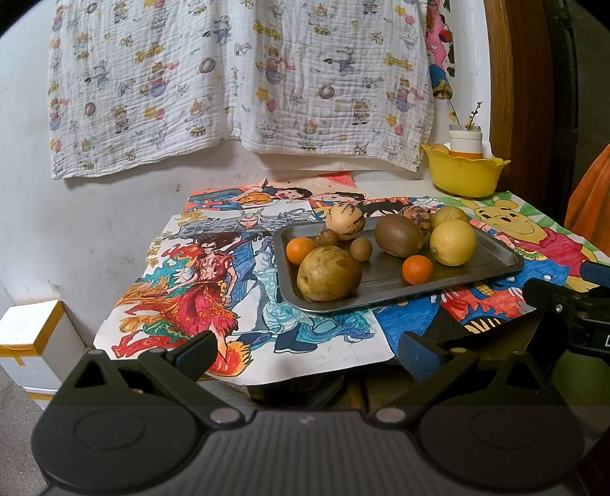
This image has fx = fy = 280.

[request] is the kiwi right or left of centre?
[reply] right
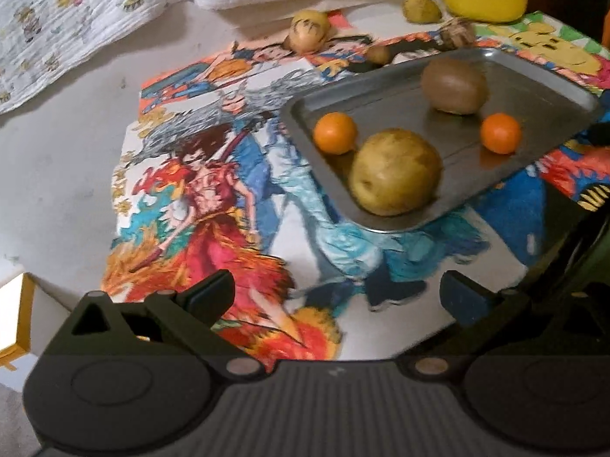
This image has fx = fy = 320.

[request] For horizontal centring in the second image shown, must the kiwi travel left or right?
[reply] left
